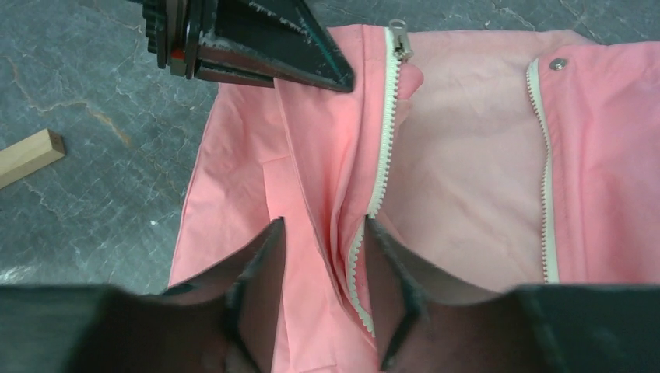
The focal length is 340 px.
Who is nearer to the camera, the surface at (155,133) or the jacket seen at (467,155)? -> jacket seen at (467,155)
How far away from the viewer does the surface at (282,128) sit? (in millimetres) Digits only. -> 260
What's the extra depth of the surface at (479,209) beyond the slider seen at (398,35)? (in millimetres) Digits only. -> 49
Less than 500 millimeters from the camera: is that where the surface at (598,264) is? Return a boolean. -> true
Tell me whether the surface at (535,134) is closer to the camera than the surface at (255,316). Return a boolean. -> false
